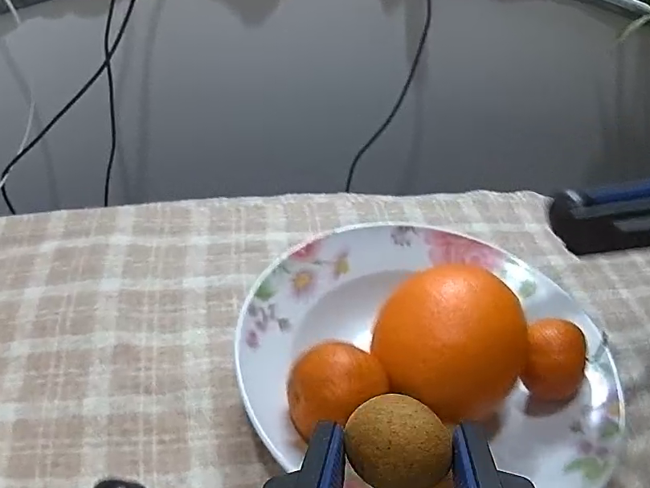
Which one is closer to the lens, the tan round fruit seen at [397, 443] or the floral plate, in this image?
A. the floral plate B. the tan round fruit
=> B
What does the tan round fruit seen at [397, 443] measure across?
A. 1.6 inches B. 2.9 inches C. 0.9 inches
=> C
